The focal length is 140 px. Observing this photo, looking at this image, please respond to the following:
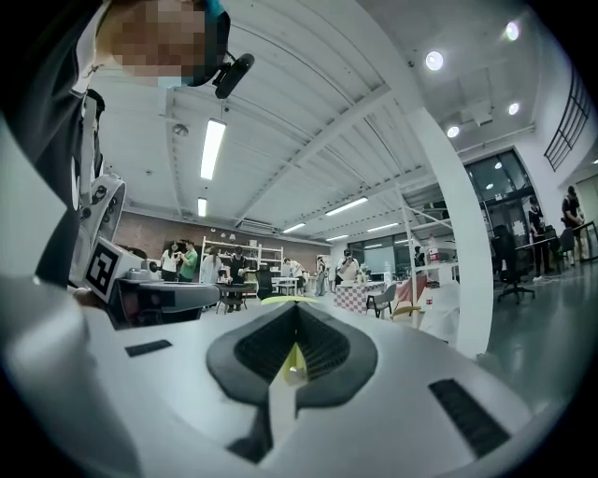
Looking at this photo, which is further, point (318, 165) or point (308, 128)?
point (318, 165)

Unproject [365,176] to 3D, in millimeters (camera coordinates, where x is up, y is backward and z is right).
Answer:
(1208, -2696, 1423)

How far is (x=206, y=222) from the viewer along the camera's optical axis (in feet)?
15.242

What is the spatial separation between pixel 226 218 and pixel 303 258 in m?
3.422

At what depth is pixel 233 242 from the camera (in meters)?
4.986

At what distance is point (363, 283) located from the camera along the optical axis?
218.1cm

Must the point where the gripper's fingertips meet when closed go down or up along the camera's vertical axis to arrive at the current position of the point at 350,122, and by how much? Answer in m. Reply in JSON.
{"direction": "up", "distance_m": 1.400}

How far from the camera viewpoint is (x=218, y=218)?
186.31 inches

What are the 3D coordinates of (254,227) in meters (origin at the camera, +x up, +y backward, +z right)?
(0.253, -5.202, -1.660)

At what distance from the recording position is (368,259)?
225.09 inches

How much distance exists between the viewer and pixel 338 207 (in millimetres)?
3388

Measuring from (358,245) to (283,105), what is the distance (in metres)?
5.859

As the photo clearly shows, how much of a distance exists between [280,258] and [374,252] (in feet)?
12.954

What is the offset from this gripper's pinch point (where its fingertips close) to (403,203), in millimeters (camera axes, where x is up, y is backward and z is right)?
(396, -1227, 1166)

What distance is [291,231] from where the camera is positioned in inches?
214.39

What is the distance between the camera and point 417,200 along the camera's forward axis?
149.7 cm

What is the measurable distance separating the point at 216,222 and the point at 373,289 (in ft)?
17.325

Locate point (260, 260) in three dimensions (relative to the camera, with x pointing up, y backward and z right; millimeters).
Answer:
(-1008, -5107, -1426)

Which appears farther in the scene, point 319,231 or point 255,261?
point 319,231

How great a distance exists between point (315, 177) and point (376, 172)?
1.263m

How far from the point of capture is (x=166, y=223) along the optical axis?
3.850 metres

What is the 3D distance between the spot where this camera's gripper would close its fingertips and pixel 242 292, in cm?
367.8

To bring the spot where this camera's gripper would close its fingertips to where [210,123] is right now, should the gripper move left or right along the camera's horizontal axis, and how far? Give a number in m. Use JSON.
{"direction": "left", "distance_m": 0.927}

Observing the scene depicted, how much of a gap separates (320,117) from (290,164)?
845 mm

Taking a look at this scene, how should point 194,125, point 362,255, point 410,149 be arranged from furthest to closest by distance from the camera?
1. point 362,255
2. point 410,149
3. point 194,125

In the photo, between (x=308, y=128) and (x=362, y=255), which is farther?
(x=362, y=255)

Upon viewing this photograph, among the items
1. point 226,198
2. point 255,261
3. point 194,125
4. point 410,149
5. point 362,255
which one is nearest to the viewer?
point 194,125
